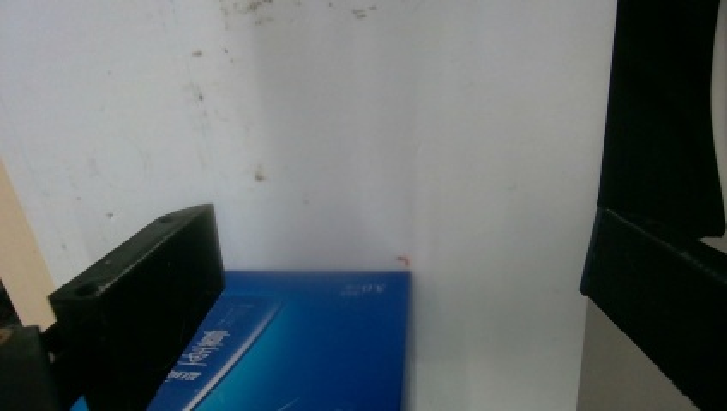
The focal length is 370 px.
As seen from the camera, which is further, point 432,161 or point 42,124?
point 42,124

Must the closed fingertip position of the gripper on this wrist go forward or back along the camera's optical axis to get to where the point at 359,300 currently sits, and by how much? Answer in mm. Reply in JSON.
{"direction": "forward", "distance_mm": 159}

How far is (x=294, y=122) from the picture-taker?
11.20 inches

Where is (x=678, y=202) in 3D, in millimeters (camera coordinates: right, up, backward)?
(226, 2, -265)

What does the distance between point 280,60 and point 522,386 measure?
1.126 feet

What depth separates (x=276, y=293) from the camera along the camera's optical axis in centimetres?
29.2

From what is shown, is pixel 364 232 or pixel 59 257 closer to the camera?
pixel 364 232

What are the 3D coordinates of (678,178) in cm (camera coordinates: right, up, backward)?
(22.1, 1.9, -26.0)

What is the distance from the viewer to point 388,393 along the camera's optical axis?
19.0cm

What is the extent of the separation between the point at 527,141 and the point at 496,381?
0.217 meters

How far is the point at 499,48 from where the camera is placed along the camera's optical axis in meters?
0.248

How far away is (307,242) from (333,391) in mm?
143

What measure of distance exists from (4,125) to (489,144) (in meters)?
0.409

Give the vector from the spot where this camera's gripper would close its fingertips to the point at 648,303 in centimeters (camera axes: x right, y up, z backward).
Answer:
(4.8, -1.3, 3.9)

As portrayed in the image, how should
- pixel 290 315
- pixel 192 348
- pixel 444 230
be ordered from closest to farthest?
1. pixel 192 348
2. pixel 290 315
3. pixel 444 230

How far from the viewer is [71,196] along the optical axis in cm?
33.7

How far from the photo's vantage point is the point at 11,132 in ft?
1.064

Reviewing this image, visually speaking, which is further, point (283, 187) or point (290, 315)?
point (283, 187)

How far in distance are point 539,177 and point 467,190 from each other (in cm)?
5.2

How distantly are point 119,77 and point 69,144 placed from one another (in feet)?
0.269

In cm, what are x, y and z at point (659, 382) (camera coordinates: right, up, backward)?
(25.0, -15.0, -31.3)

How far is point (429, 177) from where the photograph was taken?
283 mm

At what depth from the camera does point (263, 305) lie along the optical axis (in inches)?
10.92

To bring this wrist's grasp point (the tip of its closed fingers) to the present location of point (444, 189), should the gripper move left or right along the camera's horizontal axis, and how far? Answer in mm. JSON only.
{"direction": "right", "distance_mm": 52}

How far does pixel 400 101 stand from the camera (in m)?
0.269

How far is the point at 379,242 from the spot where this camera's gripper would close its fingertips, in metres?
0.194

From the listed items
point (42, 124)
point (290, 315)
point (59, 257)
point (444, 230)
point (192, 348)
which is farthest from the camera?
point (59, 257)
